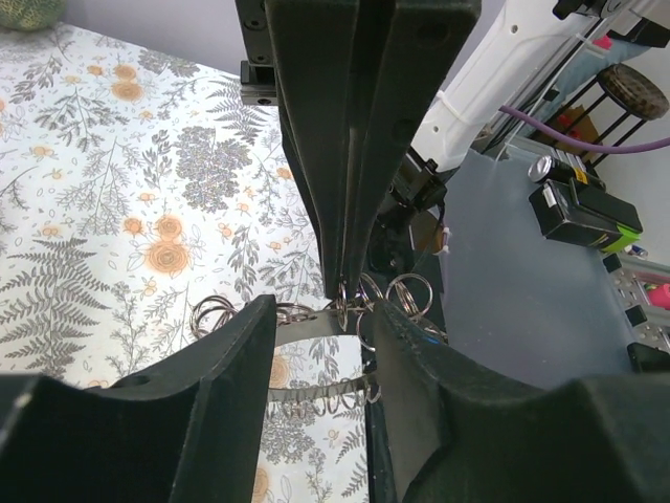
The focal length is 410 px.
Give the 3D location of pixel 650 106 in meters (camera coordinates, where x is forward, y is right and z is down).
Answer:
(1.662, 1.327, -0.609)

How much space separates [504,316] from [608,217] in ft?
1.087

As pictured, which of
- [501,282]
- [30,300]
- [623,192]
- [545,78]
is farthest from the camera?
[623,192]

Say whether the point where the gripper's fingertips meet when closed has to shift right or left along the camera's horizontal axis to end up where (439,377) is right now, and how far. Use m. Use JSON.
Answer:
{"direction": "right", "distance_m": 0.022}

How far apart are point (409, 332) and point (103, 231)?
17.50 inches

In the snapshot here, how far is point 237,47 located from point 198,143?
216mm

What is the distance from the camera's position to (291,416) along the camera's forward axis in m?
0.417

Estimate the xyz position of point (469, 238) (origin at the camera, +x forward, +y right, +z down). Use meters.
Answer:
(0.665, 0.232, -0.027)

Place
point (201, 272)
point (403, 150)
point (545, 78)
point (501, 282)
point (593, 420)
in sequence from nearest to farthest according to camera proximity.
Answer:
1. point (593, 420)
2. point (403, 150)
3. point (201, 272)
4. point (501, 282)
5. point (545, 78)

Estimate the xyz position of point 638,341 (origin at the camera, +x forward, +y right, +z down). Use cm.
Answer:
(67.9, 52.1, 14.3)

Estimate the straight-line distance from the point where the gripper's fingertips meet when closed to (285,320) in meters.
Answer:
0.034

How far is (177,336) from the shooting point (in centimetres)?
42.1

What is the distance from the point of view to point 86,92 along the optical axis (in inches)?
21.69

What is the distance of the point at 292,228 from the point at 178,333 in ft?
0.663

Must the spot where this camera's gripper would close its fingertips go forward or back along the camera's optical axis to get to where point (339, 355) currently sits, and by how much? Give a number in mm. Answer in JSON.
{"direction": "forward", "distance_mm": 324}

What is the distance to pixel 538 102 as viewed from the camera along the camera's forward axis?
0.725m

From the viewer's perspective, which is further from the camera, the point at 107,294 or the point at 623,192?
the point at 623,192

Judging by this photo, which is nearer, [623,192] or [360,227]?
[360,227]

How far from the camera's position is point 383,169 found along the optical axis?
13.9cm

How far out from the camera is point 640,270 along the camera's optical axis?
74.8 cm

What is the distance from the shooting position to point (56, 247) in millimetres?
427

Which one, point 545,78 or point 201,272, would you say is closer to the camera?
point 201,272

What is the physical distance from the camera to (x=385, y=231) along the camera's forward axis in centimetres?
59.5

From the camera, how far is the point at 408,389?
0.076 metres

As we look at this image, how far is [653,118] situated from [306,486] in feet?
6.767

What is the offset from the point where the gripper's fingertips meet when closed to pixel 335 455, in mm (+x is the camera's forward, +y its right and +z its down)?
(263, 10, 184)

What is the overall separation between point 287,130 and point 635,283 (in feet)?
2.683
